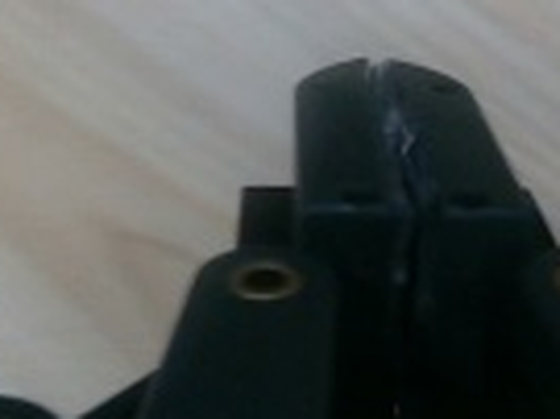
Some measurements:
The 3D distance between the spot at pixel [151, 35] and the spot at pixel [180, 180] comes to one inch.
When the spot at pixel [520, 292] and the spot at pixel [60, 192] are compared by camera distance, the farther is the spot at pixel [60, 192].
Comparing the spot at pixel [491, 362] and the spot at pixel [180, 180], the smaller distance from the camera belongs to the spot at pixel [491, 362].
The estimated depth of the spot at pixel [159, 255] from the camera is six inches.
